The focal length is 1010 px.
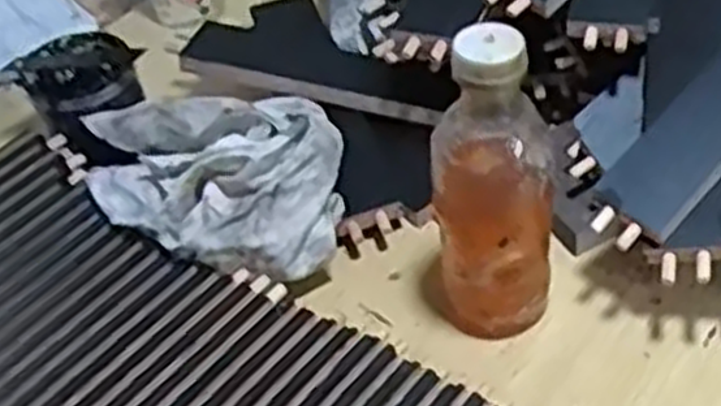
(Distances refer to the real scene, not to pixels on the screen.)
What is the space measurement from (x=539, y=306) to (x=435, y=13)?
0.229m

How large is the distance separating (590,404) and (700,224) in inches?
5.08

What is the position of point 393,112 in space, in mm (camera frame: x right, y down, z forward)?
(26, -69, 773)

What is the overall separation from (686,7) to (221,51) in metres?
0.365

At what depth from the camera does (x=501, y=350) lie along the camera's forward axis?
0.639 meters

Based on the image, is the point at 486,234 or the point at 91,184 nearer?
the point at 486,234

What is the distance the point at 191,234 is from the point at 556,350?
241 millimetres

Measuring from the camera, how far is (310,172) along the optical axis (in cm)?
66.2

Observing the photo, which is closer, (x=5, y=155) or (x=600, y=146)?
(x=600, y=146)

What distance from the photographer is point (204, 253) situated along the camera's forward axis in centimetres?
64.3

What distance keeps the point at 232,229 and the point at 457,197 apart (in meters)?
0.153

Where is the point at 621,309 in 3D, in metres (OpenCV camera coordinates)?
(0.172, 0.070, 0.650)

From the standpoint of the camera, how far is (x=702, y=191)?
59.1 centimetres

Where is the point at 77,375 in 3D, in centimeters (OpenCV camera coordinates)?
(-15.5, 9.7, 60.2)

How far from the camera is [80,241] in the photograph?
68.2cm

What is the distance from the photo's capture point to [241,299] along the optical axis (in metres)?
0.639

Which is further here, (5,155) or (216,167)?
(5,155)

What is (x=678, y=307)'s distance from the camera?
0.640 metres

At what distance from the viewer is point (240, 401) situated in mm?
573

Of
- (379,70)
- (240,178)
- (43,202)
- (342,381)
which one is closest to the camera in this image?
(342,381)

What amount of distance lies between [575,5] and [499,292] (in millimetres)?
218

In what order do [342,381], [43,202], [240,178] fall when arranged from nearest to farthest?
1. [342,381]
2. [240,178]
3. [43,202]

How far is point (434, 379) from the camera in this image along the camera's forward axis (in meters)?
0.567
